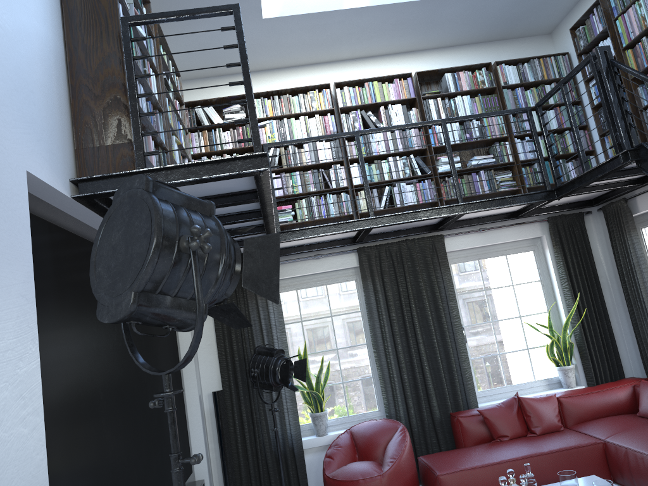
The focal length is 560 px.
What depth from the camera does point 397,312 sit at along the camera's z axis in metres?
5.74

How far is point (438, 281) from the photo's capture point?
5.85 m

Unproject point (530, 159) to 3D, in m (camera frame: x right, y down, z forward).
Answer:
(2.19, -0.64, 5.95)

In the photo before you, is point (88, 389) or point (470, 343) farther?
point (470, 343)

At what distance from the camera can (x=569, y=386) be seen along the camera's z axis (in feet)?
18.9

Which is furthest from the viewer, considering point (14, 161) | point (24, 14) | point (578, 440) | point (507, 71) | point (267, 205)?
point (507, 71)

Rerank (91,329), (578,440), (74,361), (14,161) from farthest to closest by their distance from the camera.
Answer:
(578,440), (91,329), (74,361), (14,161)

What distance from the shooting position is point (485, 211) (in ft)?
18.7

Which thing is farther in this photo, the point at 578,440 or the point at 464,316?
the point at 464,316

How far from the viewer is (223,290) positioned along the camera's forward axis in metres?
1.50

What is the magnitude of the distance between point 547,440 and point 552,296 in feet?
5.72

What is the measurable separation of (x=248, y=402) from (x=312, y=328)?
0.98 metres

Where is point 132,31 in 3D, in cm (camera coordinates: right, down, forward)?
(-114, -113, 335)

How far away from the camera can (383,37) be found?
597 centimetres

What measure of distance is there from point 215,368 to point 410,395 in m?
1.95

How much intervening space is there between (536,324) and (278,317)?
275cm

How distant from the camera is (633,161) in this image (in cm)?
406

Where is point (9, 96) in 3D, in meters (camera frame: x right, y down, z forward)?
(-1.21, -0.48, 2.16)

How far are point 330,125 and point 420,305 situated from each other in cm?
209

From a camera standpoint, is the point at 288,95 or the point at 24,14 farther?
the point at 288,95

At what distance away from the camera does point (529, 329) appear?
237 inches

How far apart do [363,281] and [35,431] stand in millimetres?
4098

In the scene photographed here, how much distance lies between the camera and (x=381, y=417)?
572cm
